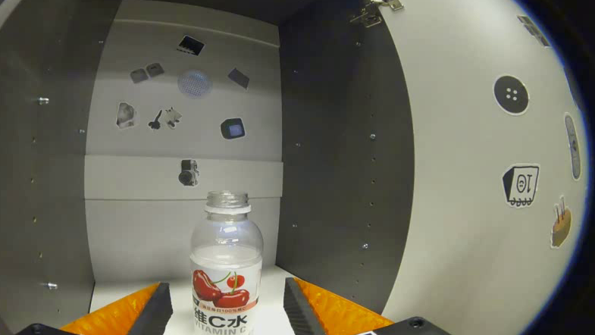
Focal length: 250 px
**Question:** what is distance of the bottle at (226,276) to the camera
[cm] A rough figure will do.
**Answer:** About 17 cm.

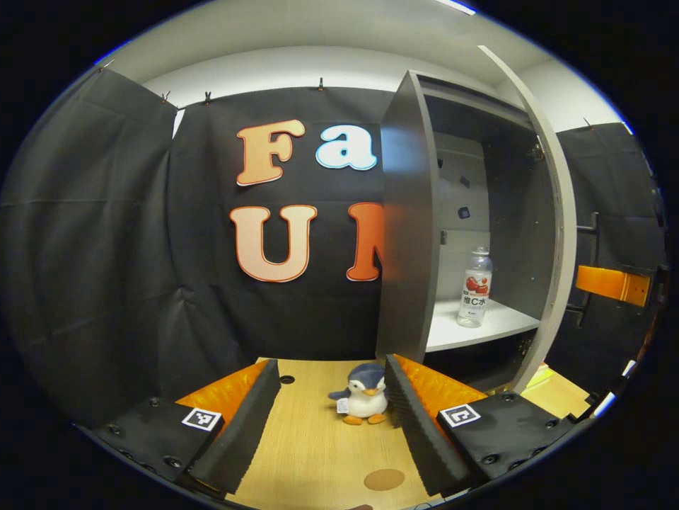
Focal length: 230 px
**Question:** what is distance of the surface at (215,265) to the camera
[cm] A rough figure will do.
**Answer:** About 78 cm.

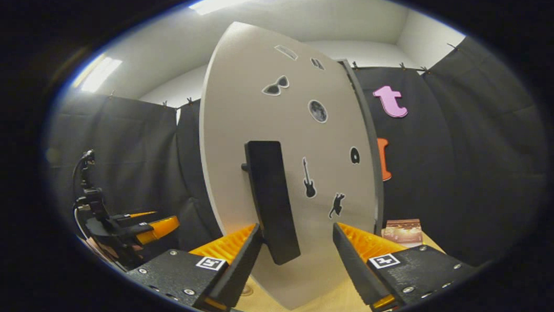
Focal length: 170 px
**Question:** what is distance of the surface at (431,202) to the camera
[cm] A rough figure will do.
**Answer:** About 67 cm.

